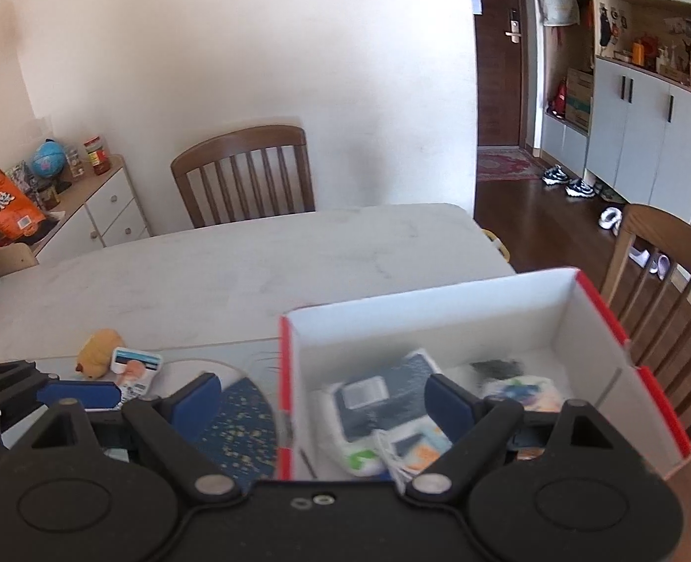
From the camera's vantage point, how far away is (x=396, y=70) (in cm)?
105.0

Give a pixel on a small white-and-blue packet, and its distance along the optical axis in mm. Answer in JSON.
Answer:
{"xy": [138, 363], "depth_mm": 393}

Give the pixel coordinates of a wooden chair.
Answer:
(669,271)

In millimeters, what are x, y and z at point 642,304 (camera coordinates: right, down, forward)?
(1336, 92, 1251)

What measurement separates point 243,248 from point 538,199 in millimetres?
2171

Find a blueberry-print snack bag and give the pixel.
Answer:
(521,392)

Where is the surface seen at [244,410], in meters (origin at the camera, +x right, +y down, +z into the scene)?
(-0.103, 0.133, 0.354)

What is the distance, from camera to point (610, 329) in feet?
0.825

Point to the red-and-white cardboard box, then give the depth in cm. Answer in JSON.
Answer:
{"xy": [437, 301], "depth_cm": 30.8}

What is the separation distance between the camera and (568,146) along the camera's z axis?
2.212 metres

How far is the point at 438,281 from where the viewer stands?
0.478m

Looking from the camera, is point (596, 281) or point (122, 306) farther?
point (596, 281)

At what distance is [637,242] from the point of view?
162.5cm

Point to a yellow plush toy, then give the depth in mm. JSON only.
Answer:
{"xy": [98, 345], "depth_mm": 383}

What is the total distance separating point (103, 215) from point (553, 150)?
2931 mm

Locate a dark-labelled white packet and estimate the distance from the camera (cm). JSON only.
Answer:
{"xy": [373, 400], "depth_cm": 27.8}

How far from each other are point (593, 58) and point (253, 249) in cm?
242.2

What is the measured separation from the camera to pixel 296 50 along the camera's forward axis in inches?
38.84

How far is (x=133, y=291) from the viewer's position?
1.758ft

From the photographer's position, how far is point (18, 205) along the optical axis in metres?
0.629

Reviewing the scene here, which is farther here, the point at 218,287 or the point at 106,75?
the point at 106,75

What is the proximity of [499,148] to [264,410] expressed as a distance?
3067 millimetres

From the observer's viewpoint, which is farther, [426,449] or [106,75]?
[106,75]
